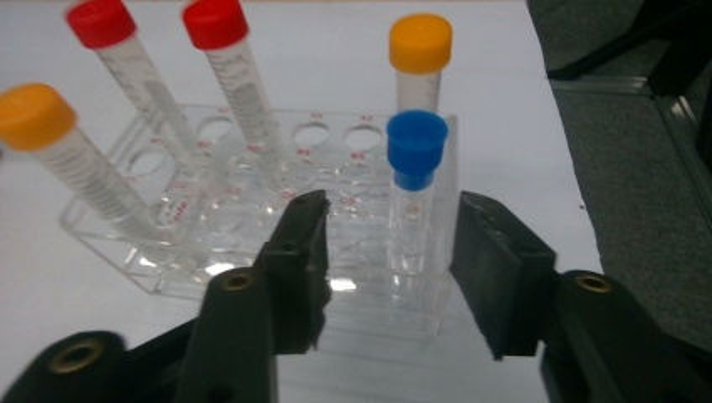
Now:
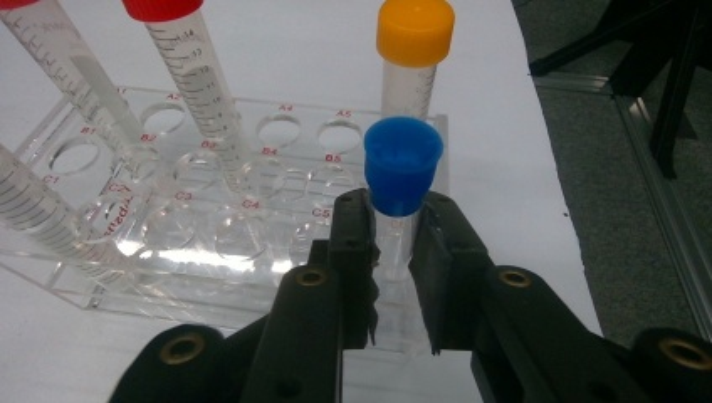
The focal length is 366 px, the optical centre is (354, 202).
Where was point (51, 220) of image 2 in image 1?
[130, 213]
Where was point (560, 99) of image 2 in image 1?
[593, 103]
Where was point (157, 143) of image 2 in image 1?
[210, 149]
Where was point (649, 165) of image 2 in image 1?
[695, 166]
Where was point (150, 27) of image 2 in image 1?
[208, 54]
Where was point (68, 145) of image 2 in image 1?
[140, 153]
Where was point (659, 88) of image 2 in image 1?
[703, 85]
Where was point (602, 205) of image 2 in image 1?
[643, 210]
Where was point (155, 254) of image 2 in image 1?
[210, 239]
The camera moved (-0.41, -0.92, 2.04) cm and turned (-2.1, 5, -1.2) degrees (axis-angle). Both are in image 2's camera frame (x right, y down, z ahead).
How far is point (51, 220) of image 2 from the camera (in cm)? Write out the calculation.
Match in image 1: (130, 213)
Lens distortion: small
With the camera's turn undone = (130, 213) rotated by (2.1, -5, 1.2) degrees = (83, 195)
Disparity in x = 83 − 51 = 32 px
Pixels from centre = 83 − 354 = -271 px
Depth = (focal length × move right − pixels from centre × move ahead) / disparity = (366 × (-0.41) − (-271) × 2.04) / 32 = (-150.06 − (-552.84)) / 32 = 402.78 / 32 = 12.6 cm
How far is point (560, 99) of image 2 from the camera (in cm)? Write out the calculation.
Match in image 1: (593, 103)
Lens distortion: small
With the camera's turn undone = (593, 103) rotated by (2.1, -5, 1.2) degrees = (554, 98)
Disparity in x = 554 − 560 = -6 px, too small to triangulate
Estimated depth ≈ 117.9 cm
